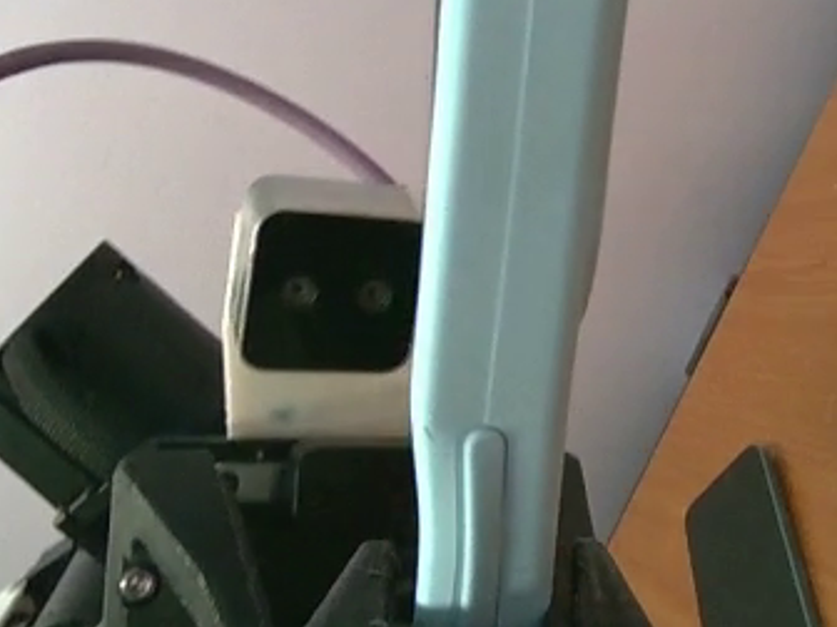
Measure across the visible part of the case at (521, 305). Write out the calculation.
Physical size ≈ 1.2 cm
Edge pixels: (416, 302), (583, 308)
Size in the image = √((583 − 416)² + (308 − 302)²) = 167 px
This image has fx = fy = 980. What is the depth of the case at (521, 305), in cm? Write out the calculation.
Distance from the camera = focal length × physical size / size in the image = 980 × 1.2 / 167 = 7.0 cm
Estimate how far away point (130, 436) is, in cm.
28.5
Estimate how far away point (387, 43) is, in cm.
72.0
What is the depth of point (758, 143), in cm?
78.1
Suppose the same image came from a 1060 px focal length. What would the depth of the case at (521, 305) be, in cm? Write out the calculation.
Distance from the camera = focal length × physical size / size in the image = 1060 × 1.2 / 167 = 7.6 cm
